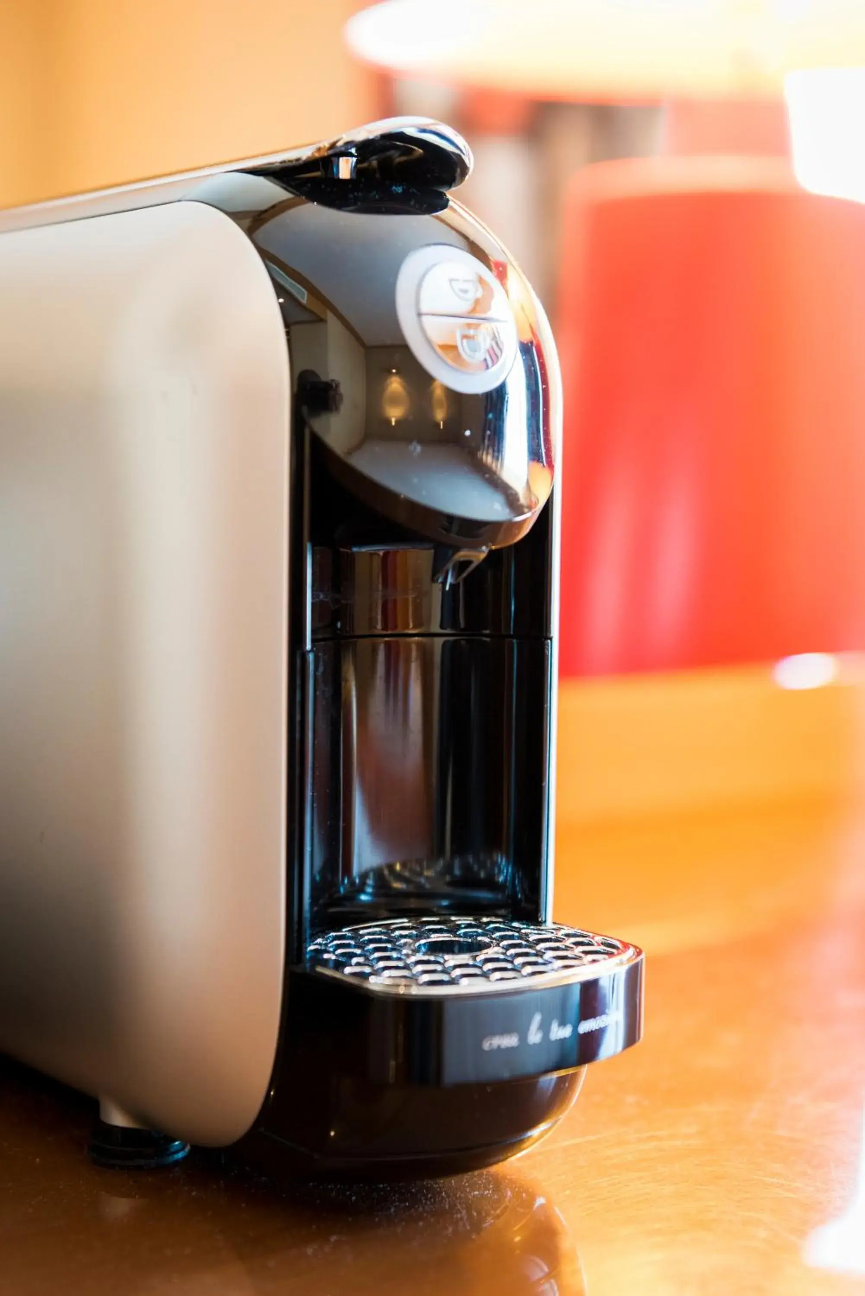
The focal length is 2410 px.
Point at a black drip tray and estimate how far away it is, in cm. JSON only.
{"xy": [465, 1001], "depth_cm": 70.9}
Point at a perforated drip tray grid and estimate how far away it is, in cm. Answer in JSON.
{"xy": [463, 955], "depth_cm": 74.6}
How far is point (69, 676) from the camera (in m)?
0.764
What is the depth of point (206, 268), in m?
0.727
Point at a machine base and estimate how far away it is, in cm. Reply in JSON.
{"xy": [408, 1128], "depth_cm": 72.0}
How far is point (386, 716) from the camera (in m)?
0.791
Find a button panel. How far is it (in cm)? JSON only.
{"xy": [456, 318], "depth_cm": 72.6}
